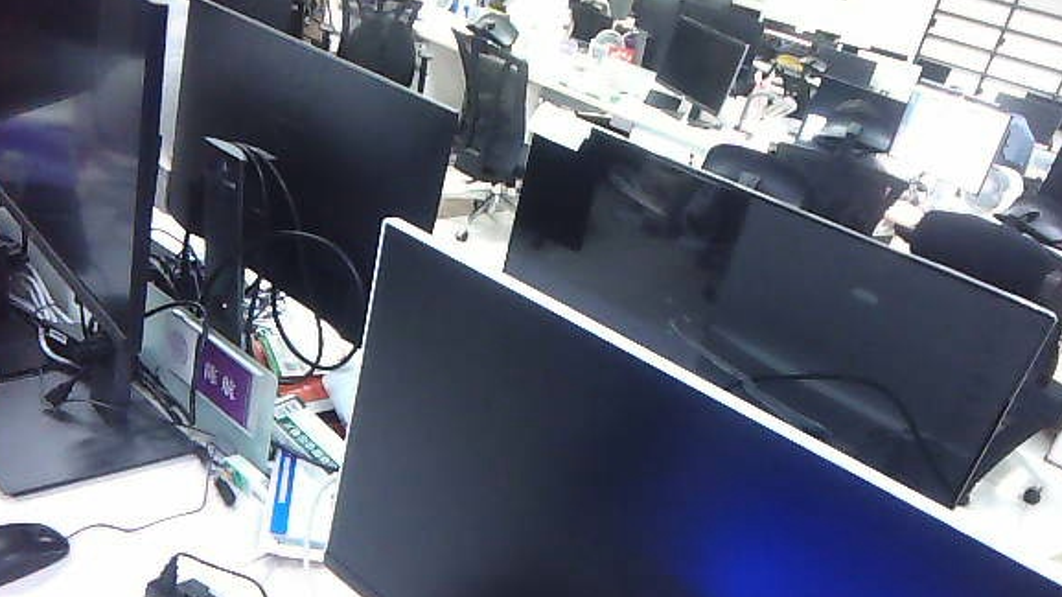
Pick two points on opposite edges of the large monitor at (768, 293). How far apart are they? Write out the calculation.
Real span ~ 50.6 cm
Edge pixels: (527, 173), (1003, 411)
Span in pixels = sqrt((1003 - 527)**2 + (411 - 173)**2) = 532 px
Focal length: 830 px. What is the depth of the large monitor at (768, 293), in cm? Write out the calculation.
Distance = focal length * real span / span in pixels = 830 * 50.6 / 532 = 78.9 cm
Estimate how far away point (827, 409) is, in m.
0.766
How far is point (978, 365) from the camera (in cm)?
69.3
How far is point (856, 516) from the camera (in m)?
0.433
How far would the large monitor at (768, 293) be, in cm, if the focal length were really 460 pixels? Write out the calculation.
Distance = focal length * real span / span in pixels = 460 * 50.6 / 532 = 43.8 cm
